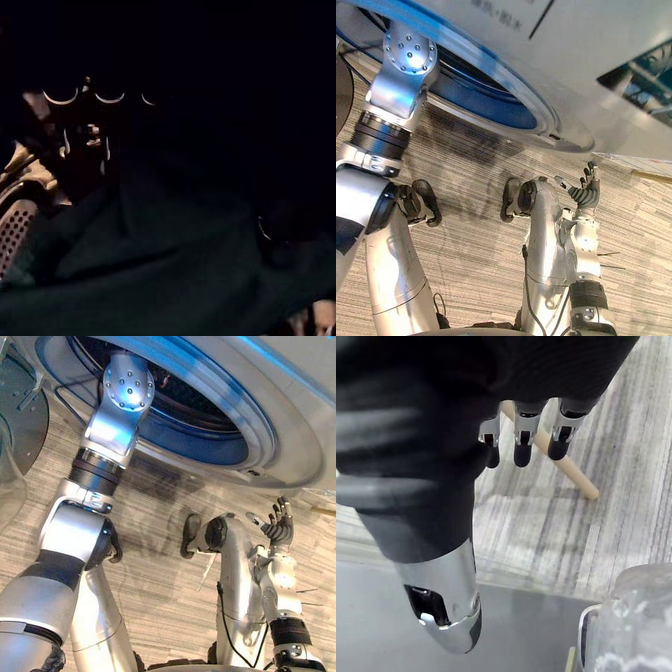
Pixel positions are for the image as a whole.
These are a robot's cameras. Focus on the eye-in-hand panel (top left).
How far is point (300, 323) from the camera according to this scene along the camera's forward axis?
4.16 inches

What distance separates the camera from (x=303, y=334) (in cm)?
10.5

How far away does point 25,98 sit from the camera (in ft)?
0.301

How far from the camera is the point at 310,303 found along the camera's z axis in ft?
0.290

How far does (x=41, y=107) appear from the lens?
0.307 ft

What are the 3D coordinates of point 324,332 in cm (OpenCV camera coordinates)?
(7.2, 7.6, 10.2)

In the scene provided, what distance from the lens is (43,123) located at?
9.7 cm

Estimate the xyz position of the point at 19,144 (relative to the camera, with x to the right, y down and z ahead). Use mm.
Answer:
(-75, -12, 113)

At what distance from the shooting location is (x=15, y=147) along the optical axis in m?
0.126

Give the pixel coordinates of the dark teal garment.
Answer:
(164,291)

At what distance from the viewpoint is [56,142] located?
0.331ft
